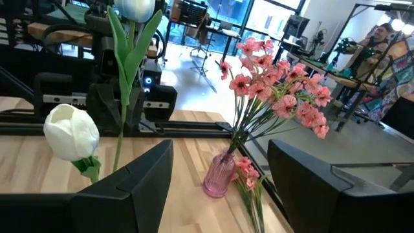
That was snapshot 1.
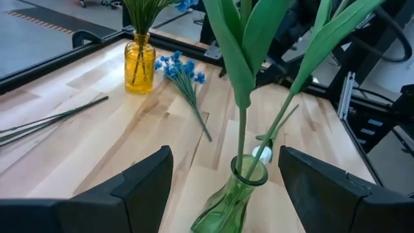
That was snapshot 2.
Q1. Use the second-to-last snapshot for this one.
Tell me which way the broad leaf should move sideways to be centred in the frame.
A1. Right

